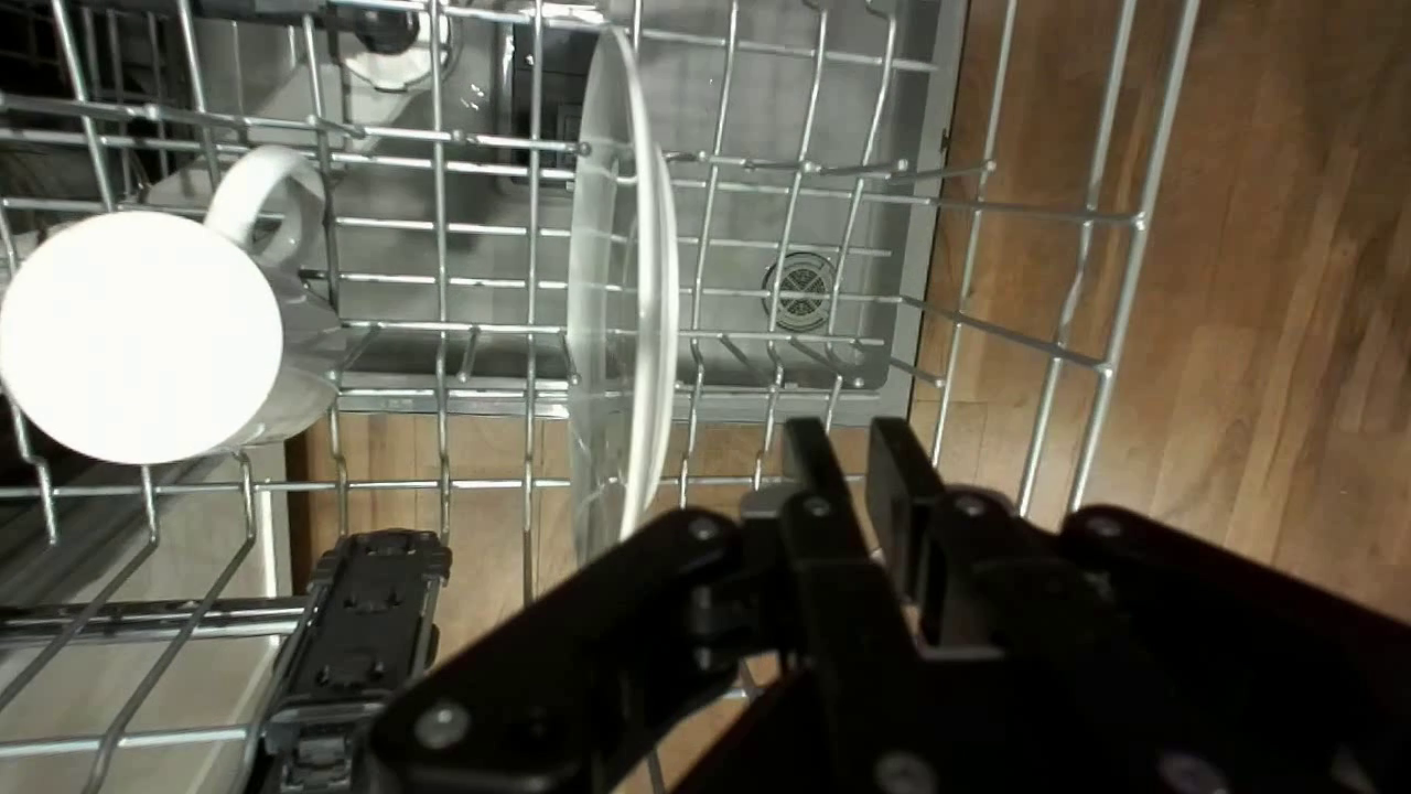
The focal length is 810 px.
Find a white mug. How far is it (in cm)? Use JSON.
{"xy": [173, 343], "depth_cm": 26.6}
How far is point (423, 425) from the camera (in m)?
1.00
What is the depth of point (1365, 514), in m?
1.31
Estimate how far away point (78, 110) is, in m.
0.30
